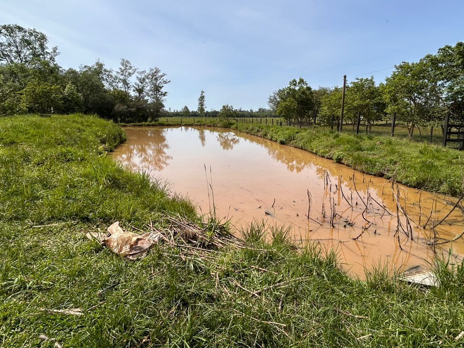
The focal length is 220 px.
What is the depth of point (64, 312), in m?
1.715
